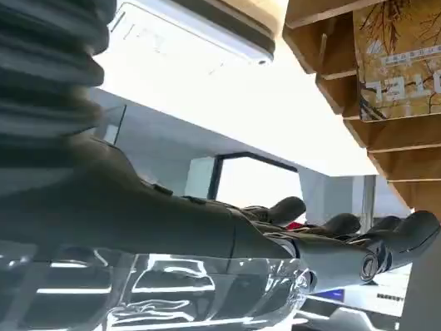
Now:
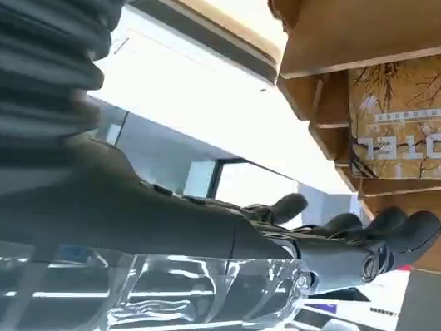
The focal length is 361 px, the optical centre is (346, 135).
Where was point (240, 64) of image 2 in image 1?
[239, 37]
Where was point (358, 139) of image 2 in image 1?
[366, 83]
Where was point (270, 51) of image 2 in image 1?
[266, 21]
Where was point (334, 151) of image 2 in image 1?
[341, 104]
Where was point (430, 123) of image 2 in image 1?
[436, 59]
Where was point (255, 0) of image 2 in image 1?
out of view
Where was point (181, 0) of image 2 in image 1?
out of view
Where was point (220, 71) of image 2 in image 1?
[221, 45]
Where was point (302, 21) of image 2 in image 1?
out of view
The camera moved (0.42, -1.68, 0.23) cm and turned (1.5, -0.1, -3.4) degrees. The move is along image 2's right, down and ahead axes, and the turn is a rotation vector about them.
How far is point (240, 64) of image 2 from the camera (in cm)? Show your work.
Same point in image 1: (239, 37)
Lens distortion: small
Without the rotation = (239, 37) rotated by (-1.5, 0.1, 3.4) degrees = (246, 41)
Shift in y = 41 - 64 = -23 px
Pixels from centre = 41 - 135 = -94 px
Depth = (focal length * move down - pixels from centre * move ahead) / shift = (361 * (-1.68) - (-94) * 0.23) / (-23) = (-606.48 - (-21.62)) / (-23) = -584.86 / (-23) = 25.4 cm
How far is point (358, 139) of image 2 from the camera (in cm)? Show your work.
Same point in image 1: (366, 83)
Lens distortion: small
Without the rotation = (366, 83) rotated by (-1.5, 0.1, 3.4) degrees = (369, 94)
Shift in y = 94 - 139 = -45 px
Pixels from centre = 94 - 135 = -41 px
Depth = (focal length * move down - pixels from centre * move ahead) / shift = (361 * (-1.68) - (-41) * 0.23) / (-45) = (-606.48 - (-9.43)) / (-45) = -597.05 / (-45) = 13.3 cm
